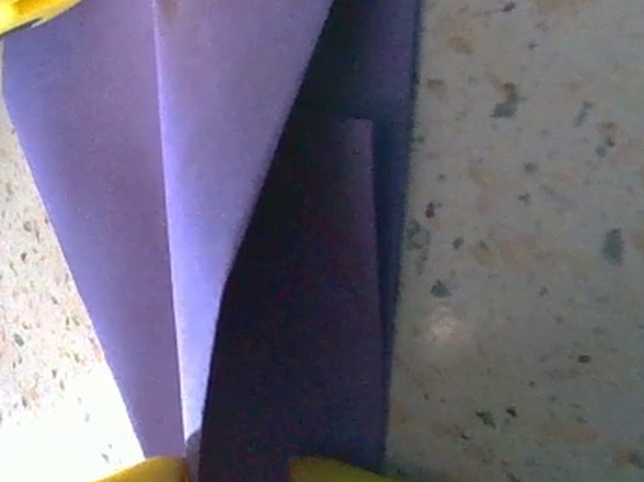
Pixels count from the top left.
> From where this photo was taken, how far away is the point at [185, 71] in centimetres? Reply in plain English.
9.8 cm.
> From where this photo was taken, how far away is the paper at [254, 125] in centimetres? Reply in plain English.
9.1 cm.
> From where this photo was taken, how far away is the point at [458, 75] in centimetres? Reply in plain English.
7.8 cm.
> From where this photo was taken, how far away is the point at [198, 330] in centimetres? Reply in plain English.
9.9 cm.
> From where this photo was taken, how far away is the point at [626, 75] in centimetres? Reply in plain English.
6.8 cm.
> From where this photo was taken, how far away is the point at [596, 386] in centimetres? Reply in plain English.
7.3 cm.
